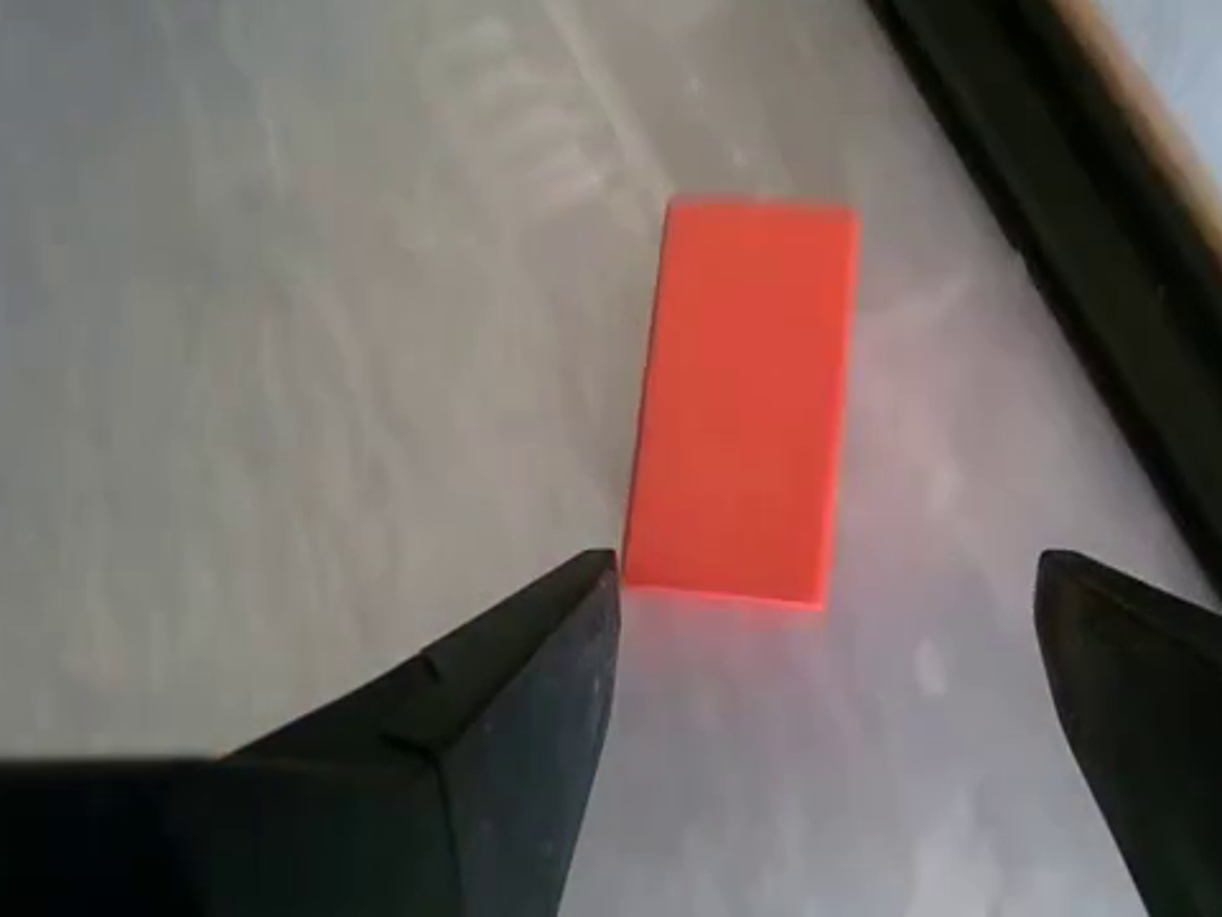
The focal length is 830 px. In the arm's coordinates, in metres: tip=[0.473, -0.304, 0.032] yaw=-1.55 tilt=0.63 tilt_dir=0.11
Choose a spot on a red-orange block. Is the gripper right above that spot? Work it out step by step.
Red-orange block: pixel (742, 403)
Going straight down, the gripper lands at: (816, 603)
Offset right in the picture ≈ -0.009 m
Offset up in the picture ≈ 0.027 m
Picture right, in the arm's axes = (cos(yaw), sin(yaw)) = (cos(-1.55), sin(-1.55)) = (0.021, -1.000)
Picture up, in the arm's axes = (-sin(yaw), cos(yaw)) = (1.000, 0.021)
Move = offset right · picture right + offset up · picture up = -0.009 · (0.021, -1.000) + 0.027 · (1.000, 0.021) = (0.027, 0.010) m
Goal = tip + move = (0.473, -0.304) + (0.027, 0.010) = (0.500, -0.294) m
Length of the move = √(0.027² + 0.010²) = 0.029 m
Lined up (within 0.02 m)? 0.029 ≥ 0.02, so no
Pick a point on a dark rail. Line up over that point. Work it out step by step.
Dark rail: pixel (1123, 304)
Going straight down, the gripper lands at: (816, 603)
Offset right in the picture ≈ 0.047 m
Offset up in the picture ≈ 0.044 m
Picture right, in the arm's axes = (cos(yaw), sin(yaw)) = (cos(-1.55), sin(-1.55)) = (0.021, -1.000)
Picture up, in the arm's axes = (-sin(yaw), cos(yaw)) = (1.000, 0.021)
Move = offset right · picture right + offset up · picture up = 0.047 · (0.021, -1.000) + 0.044 · (1.000, 0.021) = (0.045, -0.046) m
Goal = tip + move = (0.473, -0.304) + (0.045, -0.046) = (0.518, -0.350) m
Length of the move = √(0.045² + (-0.046)²) = 0.064 m
Lined up before the move (within 0.02 m)? 0.064 ≥ 0.02, so no
